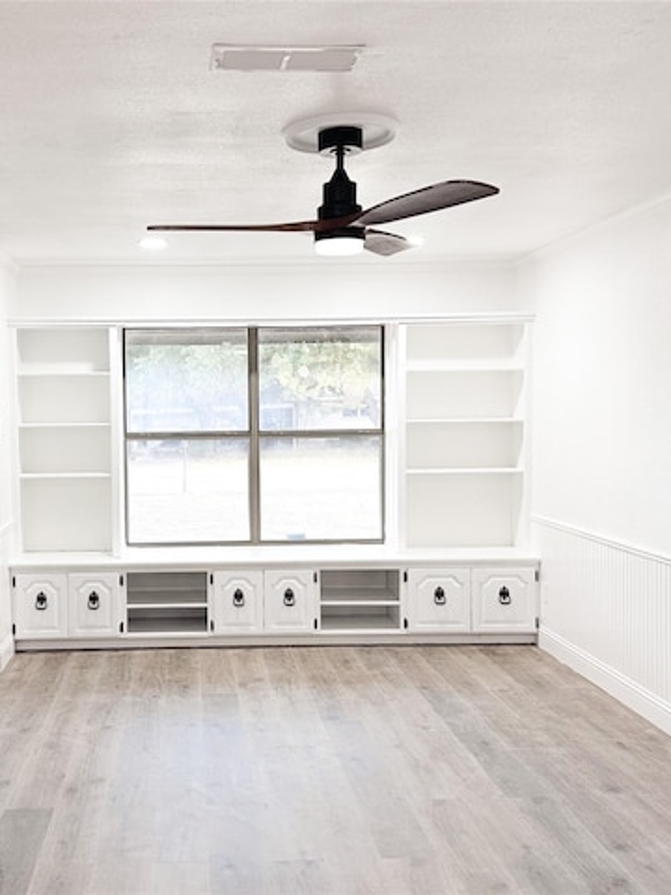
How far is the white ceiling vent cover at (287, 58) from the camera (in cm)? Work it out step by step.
Edge pixels: (211, 58), (358, 59)
True size ~ 38.4 cm
Size in pixels = sqrt((358 - 211)**2 + (59 - 58)**2) = 147 px
Focal length ~ 890 px
Depth = focal length * true size / size in pixels = 890 * 38.4 / 147 = 232.5 cm
